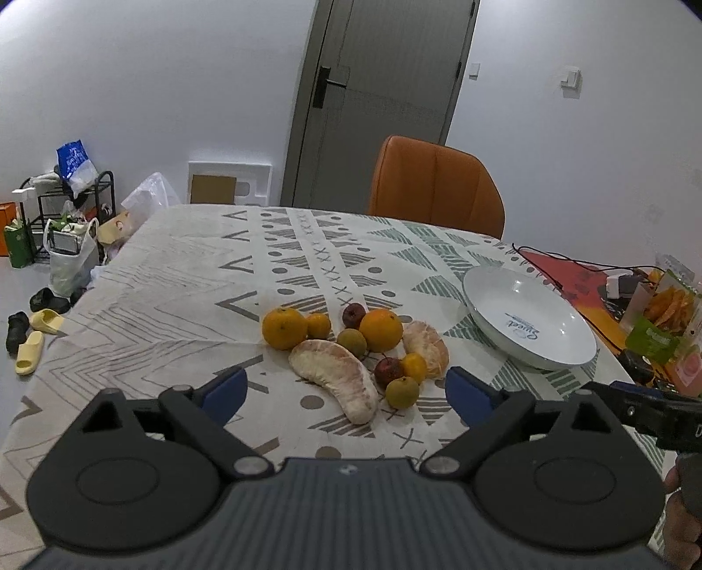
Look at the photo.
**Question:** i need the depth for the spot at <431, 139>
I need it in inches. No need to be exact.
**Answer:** 68 inches

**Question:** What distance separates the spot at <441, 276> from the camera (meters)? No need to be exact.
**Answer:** 0.46 meters

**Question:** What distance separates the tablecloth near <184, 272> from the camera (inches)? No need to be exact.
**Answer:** 13 inches

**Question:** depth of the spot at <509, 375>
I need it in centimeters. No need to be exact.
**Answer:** 31 centimeters

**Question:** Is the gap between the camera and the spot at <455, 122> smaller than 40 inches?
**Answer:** no

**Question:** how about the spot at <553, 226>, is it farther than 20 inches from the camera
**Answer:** yes

